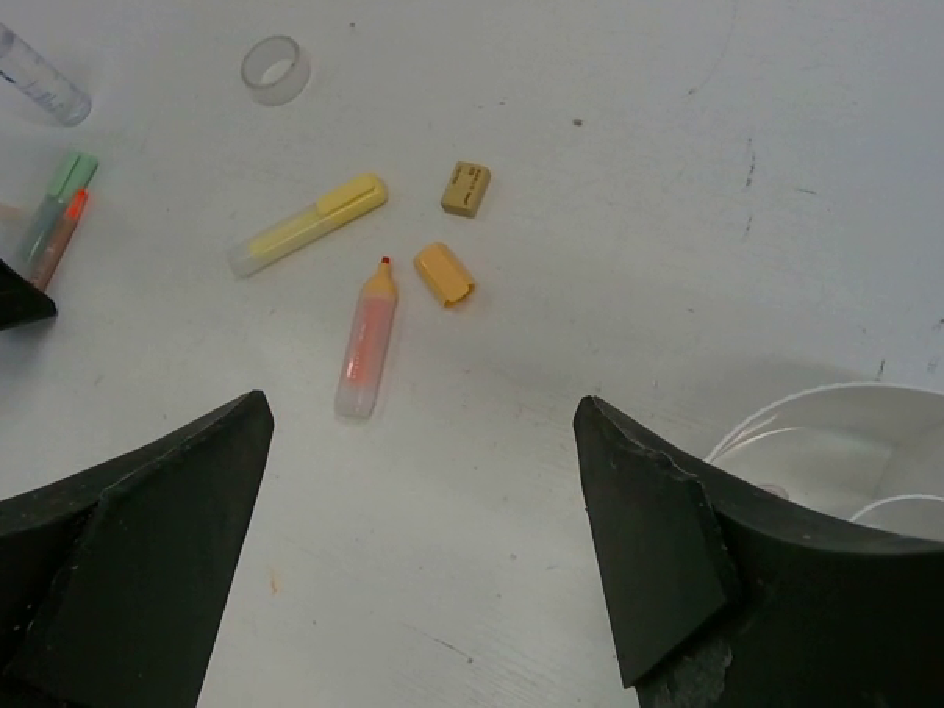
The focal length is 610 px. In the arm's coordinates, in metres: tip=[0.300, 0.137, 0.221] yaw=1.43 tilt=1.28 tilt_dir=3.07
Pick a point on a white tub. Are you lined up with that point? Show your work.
White tub: at (854, 427)
Where the gripper would land if lowered vertically: (528, 508)
Gap right in the image ≈ 0.151 m
Gap up in the image ≈ 0.024 m
Image right, in the arm's axes = (cos(yaw), sin(yaw)) = (cos(1.43), sin(1.43)) = (0.140, 0.990)
Image up, in the arm's axes = (-sin(yaw), cos(yaw)) = (-0.990, 0.140)
Move = gap right · image right + gap up · image up = 0.151 · (0.140, 0.990) + 0.024 · (-0.990, 0.140) = (-0.003, 0.153) m
Goal = tip + move = (0.300, 0.137) + (-0.003, 0.153) = (0.297, 0.290) m
Length of the move = √((-0.003)² + 0.153²) = 0.153 m
Lined up (within 0.02 m)? 0.153 ≥ 0.02, so no
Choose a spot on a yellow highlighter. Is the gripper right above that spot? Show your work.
Yellow highlighter: at (307, 221)
Where the gripper would land if lowered vertically: (528, 508)
Gap right in the image ≈ -0.138 m
Gap up in the image ≈ 0.189 m
Image right, in the arm's axes = (cos(yaw), sin(yaw)) = (cos(1.43), sin(1.43)) = (0.140, 0.990)
Image up, in the arm's axes = (-sin(yaw), cos(yaw)) = (-0.990, 0.140)
Move = gap right · image right + gap up · image up = -0.138 · (0.140, 0.990) + 0.189 · (-0.990, 0.140) = (-0.206, -0.110) m
Goal = tip + move = (0.300, 0.137) + (-0.206, -0.110) = (0.094, 0.027) m
Length of the move = √((-0.206)² + (-0.110)²) = 0.234 m
Lined up (within 0.02 m)? 0.234 ≥ 0.02, so no
